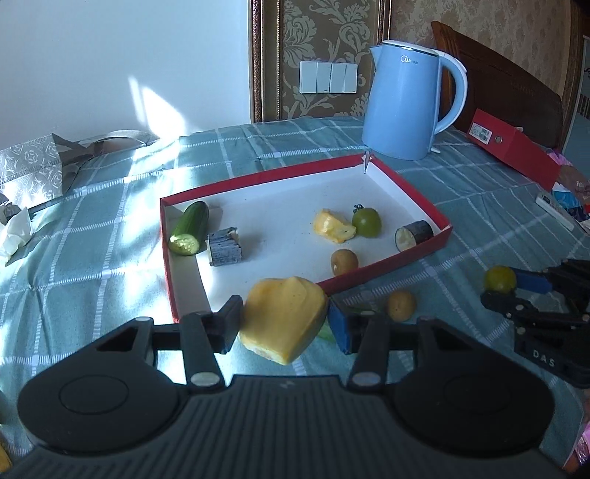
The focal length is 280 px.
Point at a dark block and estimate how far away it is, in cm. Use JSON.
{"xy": [225, 245], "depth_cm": 26.1}
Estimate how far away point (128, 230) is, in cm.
32.1
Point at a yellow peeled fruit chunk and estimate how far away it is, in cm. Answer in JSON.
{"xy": [284, 318], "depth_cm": 13.4}
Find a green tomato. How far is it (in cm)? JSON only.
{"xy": [366, 221], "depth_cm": 30.2}
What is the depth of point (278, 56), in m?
0.573
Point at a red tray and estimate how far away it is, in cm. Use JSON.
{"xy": [423, 251], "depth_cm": 28.2}
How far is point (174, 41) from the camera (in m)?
0.523
